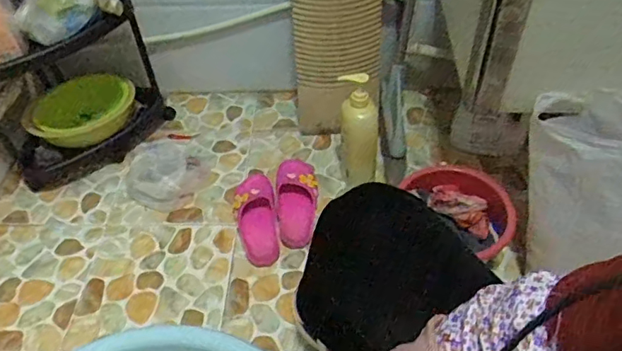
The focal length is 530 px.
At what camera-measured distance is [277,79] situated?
1.332m

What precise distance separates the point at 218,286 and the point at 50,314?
33.4cm

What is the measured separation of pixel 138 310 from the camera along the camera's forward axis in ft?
3.353

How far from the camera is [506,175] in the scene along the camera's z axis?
1.113 metres

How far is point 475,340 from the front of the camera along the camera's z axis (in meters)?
0.382

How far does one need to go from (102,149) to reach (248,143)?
0.355 metres

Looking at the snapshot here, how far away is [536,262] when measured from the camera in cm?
84.5

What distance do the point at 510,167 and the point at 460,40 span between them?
0.321m

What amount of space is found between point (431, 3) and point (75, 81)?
816 millimetres

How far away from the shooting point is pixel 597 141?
2.345 ft

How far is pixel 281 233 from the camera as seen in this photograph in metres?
1.099

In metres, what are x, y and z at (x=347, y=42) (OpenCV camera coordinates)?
(0.083, -0.303, 1.196)

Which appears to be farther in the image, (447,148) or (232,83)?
(232,83)

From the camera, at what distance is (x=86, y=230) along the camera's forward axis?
3.818 feet

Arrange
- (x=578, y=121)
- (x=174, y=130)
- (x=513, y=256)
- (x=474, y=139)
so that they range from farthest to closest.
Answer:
(x=174, y=130), (x=474, y=139), (x=513, y=256), (x=578, y=121)

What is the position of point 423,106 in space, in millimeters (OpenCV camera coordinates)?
(268, -165, 1259)

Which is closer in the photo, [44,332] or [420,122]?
[44,332]

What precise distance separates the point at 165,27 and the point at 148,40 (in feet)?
0.189

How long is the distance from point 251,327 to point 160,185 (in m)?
0.389

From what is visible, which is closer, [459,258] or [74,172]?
[459,258]

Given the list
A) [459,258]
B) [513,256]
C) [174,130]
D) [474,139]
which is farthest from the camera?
[174,130]

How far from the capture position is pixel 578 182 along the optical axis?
0.745 m

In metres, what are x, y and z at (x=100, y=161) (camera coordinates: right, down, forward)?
(-0.517, -0.034, 1.289)
